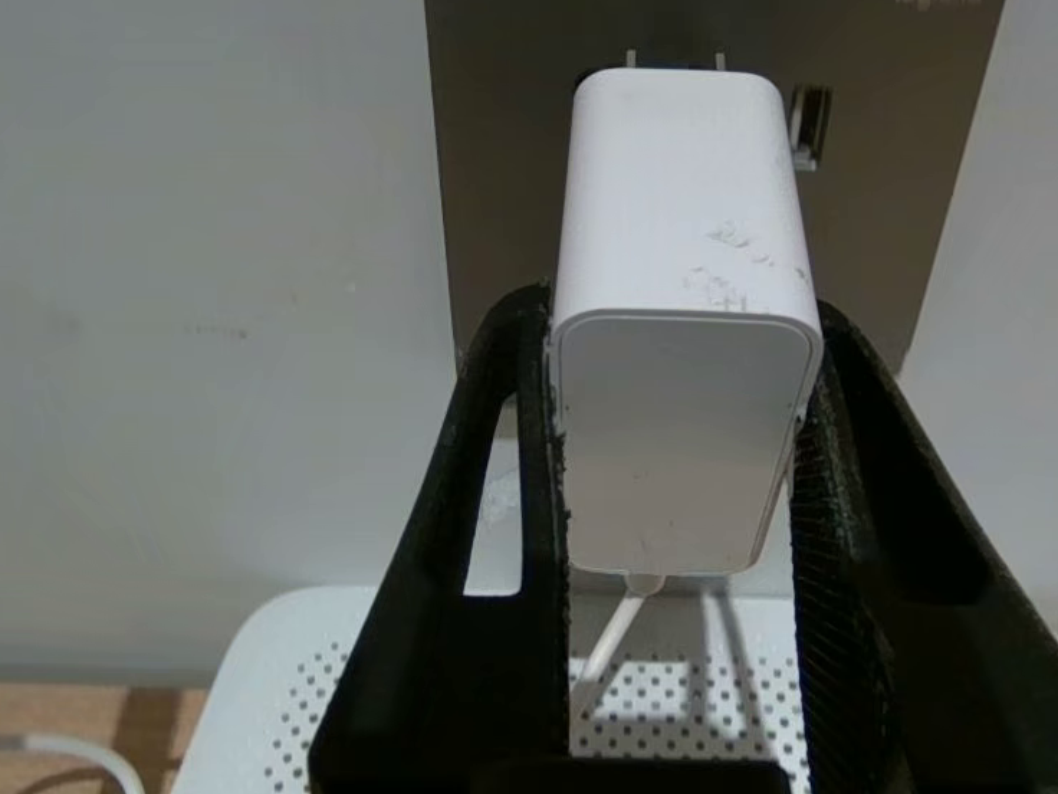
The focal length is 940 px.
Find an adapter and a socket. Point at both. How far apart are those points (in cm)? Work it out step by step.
Adapter: pixel (686, 347), depth ≈ 10.4 cm
Socket: pixel (526, 117), depth ≈ 14.6 cm
Offset across the image ≈ 4.2 cm
Depth offset = 14.6 - 10.4 = 4.2 cm
Distance = sqrt(offset across the image^2 + depth offset^2) = sqrt(4.2^2 + 4.2^2) = 5.9 cm
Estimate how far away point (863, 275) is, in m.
0.16
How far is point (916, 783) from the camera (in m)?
0.07
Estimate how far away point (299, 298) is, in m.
0.18
